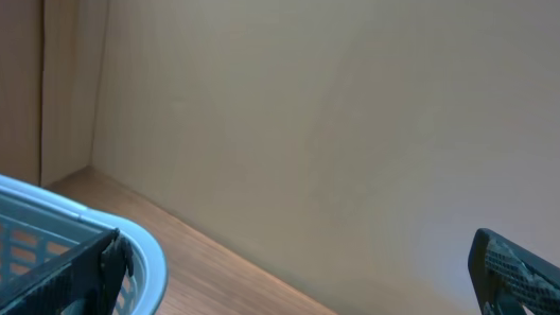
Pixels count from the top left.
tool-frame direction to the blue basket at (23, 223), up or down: down
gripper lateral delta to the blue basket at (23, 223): 26.2 cm left
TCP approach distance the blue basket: 18.0 cm
